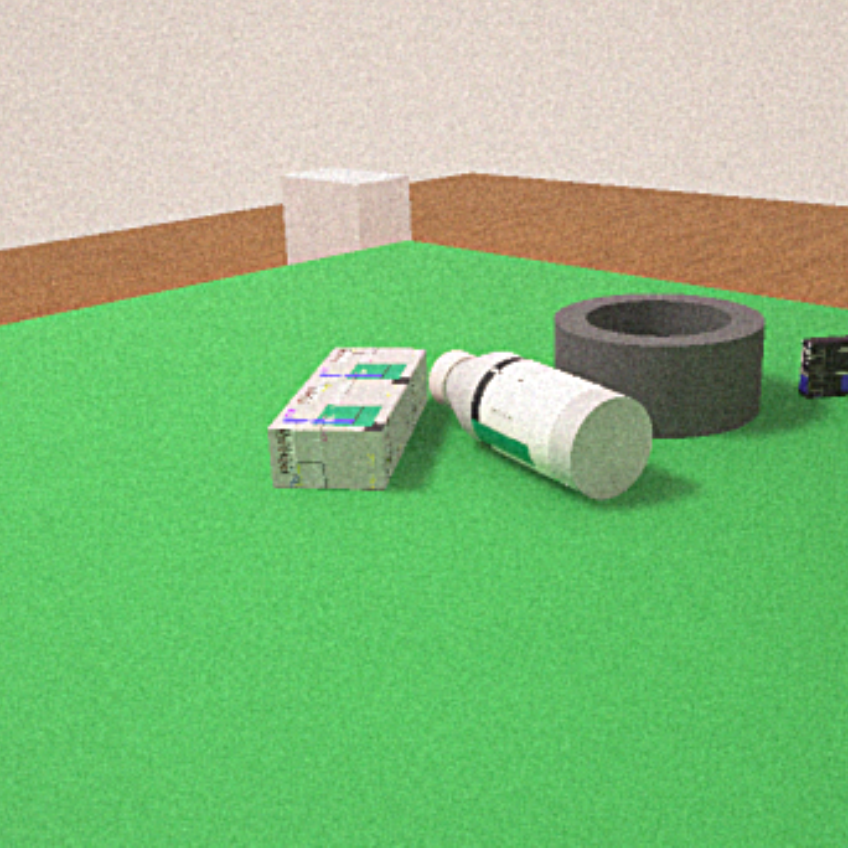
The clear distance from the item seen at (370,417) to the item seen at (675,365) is 0.070 metres.
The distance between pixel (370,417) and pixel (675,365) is 0.152 metres.
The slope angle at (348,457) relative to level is 90 deg.
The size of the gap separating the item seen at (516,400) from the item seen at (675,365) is 0.024 metres.
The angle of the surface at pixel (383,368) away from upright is 90 deg.
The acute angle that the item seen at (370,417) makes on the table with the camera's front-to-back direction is 10 deg.
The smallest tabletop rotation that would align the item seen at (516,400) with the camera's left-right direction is 58 deg.
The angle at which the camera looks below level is 20 deg.
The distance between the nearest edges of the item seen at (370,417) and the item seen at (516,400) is 0.008 metres.
